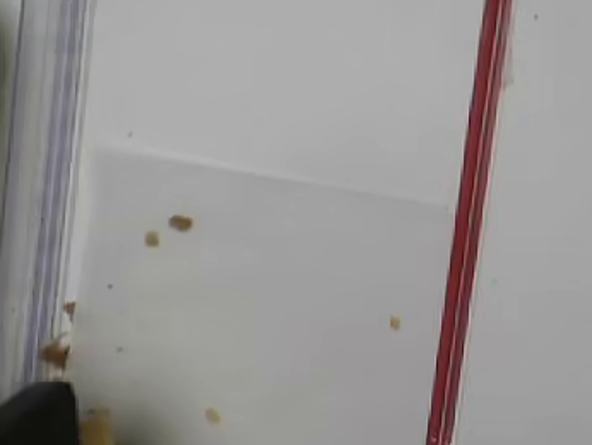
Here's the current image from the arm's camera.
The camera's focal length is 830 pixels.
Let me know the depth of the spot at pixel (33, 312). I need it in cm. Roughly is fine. 34 cm
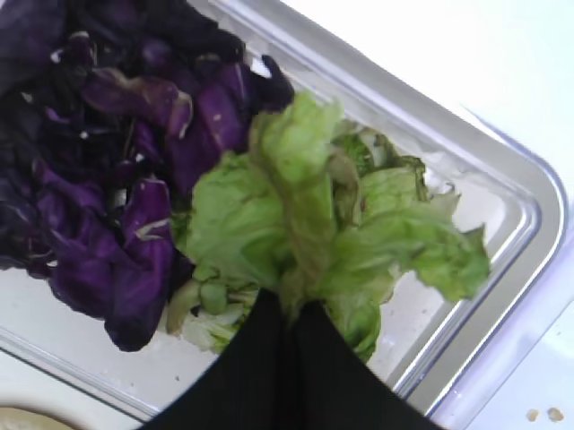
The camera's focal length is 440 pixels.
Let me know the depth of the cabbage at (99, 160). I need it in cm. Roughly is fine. 16 cm
